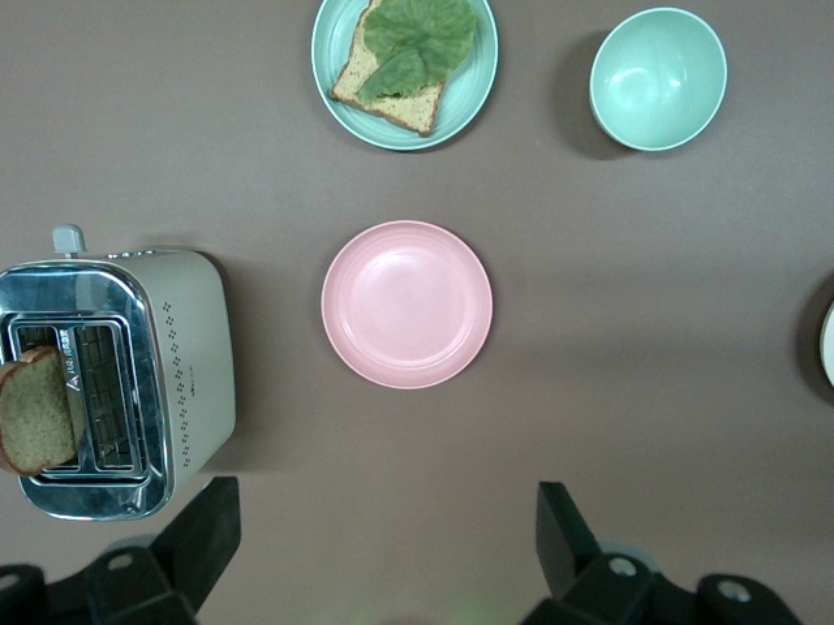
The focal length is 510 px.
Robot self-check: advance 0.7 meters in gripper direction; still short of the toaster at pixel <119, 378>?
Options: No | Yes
No
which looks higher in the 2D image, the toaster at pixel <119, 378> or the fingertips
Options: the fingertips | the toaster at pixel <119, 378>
the toaster at pixel <119, 378>
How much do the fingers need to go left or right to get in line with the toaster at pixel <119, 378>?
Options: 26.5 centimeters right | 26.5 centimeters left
26.5 centimeters left
